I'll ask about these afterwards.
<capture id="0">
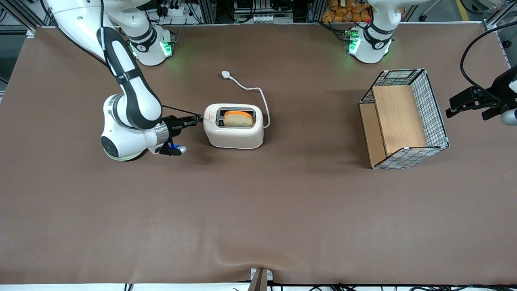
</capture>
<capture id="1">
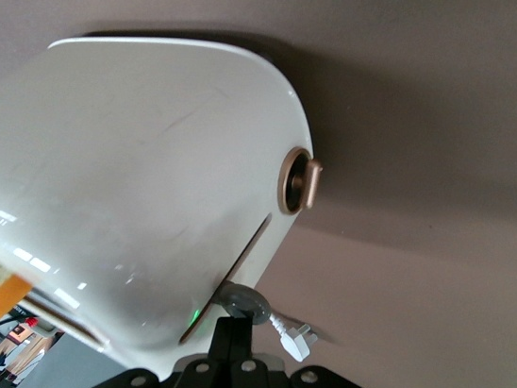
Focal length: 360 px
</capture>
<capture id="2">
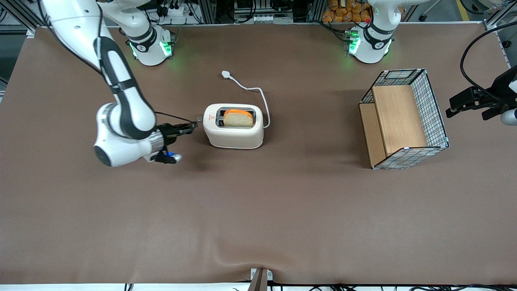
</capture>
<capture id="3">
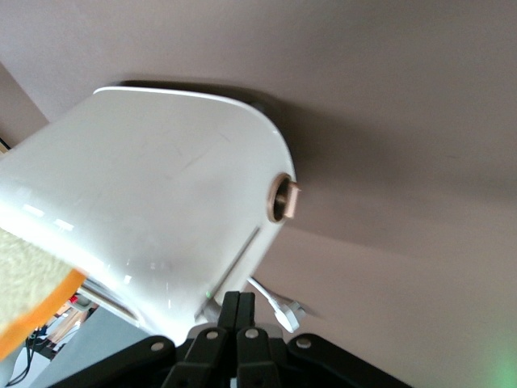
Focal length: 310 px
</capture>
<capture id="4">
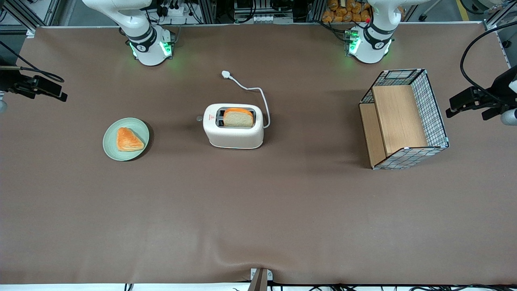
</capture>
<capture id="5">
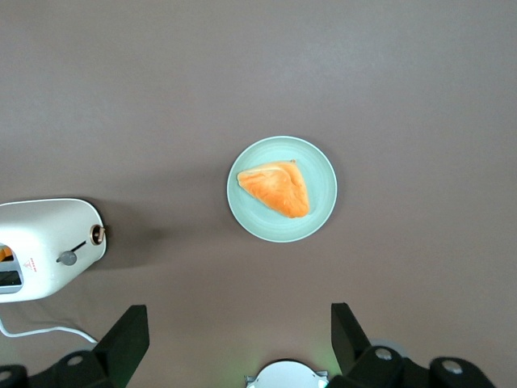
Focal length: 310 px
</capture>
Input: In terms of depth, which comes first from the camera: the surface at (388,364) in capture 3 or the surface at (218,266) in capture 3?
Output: The surface at (218,266) in capture 3
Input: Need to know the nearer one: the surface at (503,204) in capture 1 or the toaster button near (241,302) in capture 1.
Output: The toaster button near (241,302) in capture 1
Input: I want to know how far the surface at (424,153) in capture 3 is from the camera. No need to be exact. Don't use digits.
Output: Twenty-one centimetres
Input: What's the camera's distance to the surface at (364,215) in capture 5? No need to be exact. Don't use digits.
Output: Sixty centimetres
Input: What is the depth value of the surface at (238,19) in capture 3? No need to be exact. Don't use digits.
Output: Twenty centimetres
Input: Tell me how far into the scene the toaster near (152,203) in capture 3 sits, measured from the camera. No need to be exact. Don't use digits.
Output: Seventeen centimetres
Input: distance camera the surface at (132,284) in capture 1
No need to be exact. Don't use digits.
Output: Thirteen centimetres
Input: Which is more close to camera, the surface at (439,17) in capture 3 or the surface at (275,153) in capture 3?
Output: The surface at (439,17) in capture 3
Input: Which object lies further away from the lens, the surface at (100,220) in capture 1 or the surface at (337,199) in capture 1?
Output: The surface at (337,199) in capture 1
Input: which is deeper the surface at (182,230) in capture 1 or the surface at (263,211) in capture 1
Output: The surface at (263,211) in capture 1
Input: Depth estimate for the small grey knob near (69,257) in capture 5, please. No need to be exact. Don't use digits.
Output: Forty-eight centimetres
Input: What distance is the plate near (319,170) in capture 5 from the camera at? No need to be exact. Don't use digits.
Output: Fifty-seven centimetres
